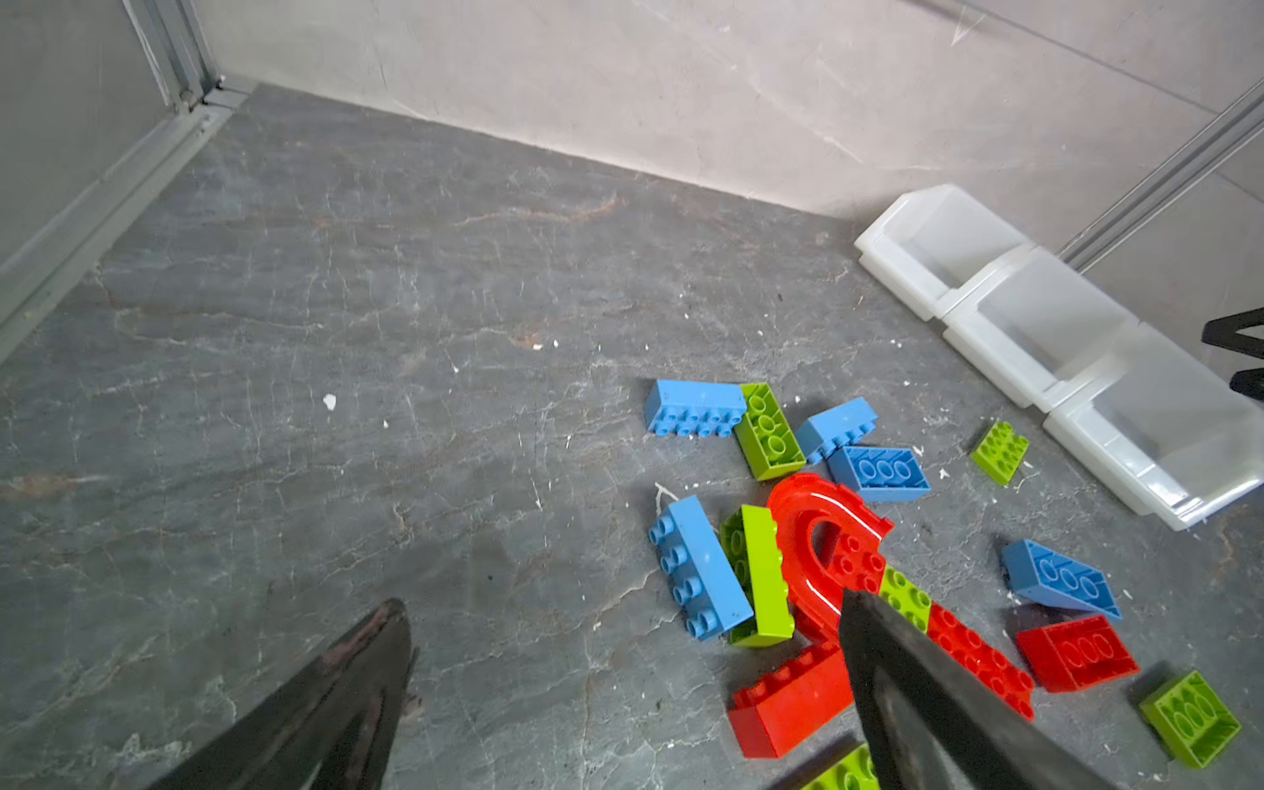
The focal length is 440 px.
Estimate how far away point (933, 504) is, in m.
0.346
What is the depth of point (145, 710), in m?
0.169
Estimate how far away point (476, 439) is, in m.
0.270
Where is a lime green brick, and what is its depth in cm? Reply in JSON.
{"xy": [748, 533], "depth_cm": 25.0}
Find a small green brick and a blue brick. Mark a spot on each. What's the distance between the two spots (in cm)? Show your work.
Small green brick: at (1002, 448), depth ≈ 39.5 cm
Blue brick: at (708, 594), depth ≈ 22.3 cm
Offset across the image ≈ 29.5 cm
Depth offset = 39.5 − 22.3 = 17.2 cm
Distance = √(offset across the image² + depth offset²) = √(29.5² + 17.2²) = 34.1 cm
